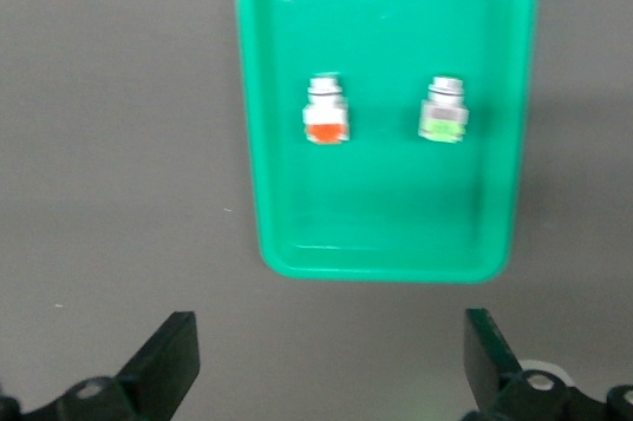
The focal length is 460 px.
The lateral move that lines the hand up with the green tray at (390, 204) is 4.1 centimetres to the right.
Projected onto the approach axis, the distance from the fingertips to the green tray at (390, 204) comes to 33.8 centimetres.
